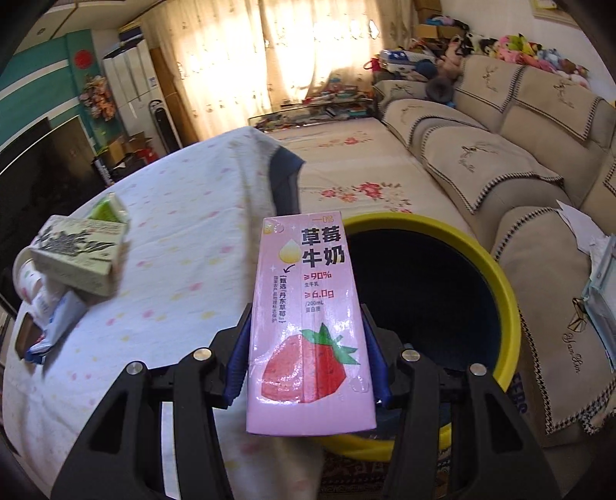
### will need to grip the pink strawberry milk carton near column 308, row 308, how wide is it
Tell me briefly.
5.0 cm

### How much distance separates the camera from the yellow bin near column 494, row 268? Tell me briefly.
Depth: 17.2 cm.

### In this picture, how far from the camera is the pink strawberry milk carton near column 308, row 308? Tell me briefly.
Roughly 10.4 cm from the viewpoint.

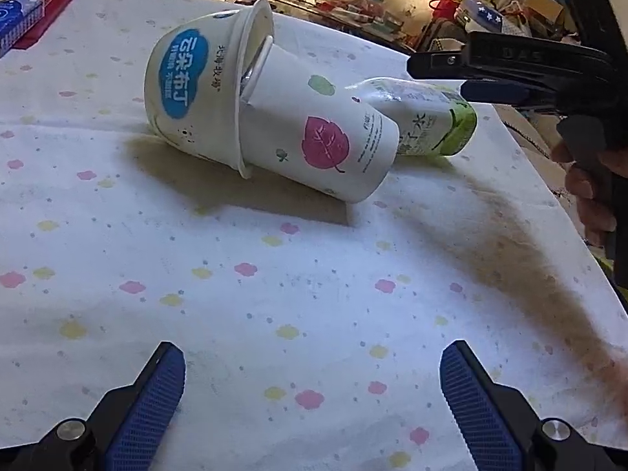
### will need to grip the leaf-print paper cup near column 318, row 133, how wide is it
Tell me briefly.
4.9 cm

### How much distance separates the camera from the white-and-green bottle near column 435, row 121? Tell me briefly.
Depth: 28.2 cm.

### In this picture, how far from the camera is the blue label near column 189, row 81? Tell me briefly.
Roughly 16.0 cm from the viewpoint.

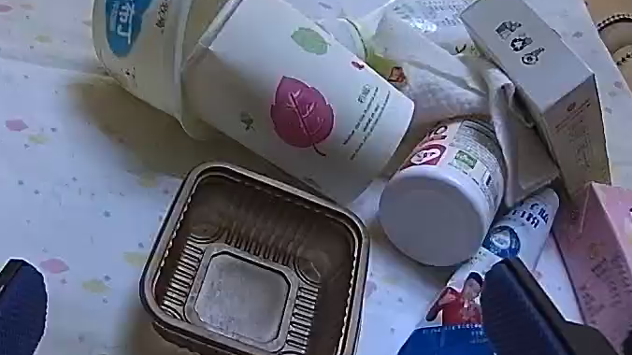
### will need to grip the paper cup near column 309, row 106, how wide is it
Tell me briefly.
5.4 cm

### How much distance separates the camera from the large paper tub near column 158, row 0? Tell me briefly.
Depth: 20.8 cm.

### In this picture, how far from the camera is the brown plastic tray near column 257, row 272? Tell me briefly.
Roughly 21.1 cm from the viewpoint.

